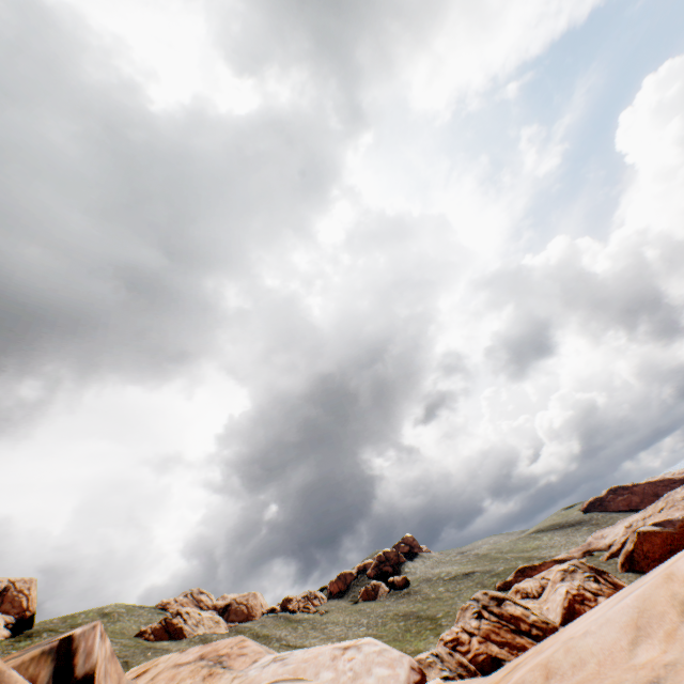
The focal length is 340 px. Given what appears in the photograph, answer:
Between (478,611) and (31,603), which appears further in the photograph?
(31,603)

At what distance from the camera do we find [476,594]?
50281mm

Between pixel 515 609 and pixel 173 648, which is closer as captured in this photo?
pixel 515 609

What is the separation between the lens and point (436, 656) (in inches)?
1425

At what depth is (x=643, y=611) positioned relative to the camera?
271 cm

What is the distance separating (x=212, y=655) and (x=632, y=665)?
83.4 ft

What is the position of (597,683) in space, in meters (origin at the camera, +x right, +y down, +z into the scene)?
(1.79, 2.39, 2.39)

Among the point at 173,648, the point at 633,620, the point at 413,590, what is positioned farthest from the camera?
the point at 413,590

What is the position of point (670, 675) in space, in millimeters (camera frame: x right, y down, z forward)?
(2025, 2058, 2107)

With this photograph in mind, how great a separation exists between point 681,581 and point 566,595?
59698 mm

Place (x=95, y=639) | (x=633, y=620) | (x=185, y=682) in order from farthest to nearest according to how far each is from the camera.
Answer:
1. (x=185, y=682)
2. (x=95, y=639)
3. (x=633, y=620)

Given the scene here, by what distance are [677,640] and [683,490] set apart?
10962 cm

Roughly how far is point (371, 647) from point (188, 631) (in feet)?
251

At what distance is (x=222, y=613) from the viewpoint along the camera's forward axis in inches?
3118

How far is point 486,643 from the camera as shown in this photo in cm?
4134

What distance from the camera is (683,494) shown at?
74.8 metres

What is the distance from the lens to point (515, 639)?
41812mm

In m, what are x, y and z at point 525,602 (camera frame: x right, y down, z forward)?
(29.64, 42.09, 55.31)

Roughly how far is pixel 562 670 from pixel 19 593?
370 feet

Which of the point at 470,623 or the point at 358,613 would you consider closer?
the point at 470,623

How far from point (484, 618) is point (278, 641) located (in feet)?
133

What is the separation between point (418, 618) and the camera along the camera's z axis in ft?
211

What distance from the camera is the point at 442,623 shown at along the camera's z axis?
59125 mm
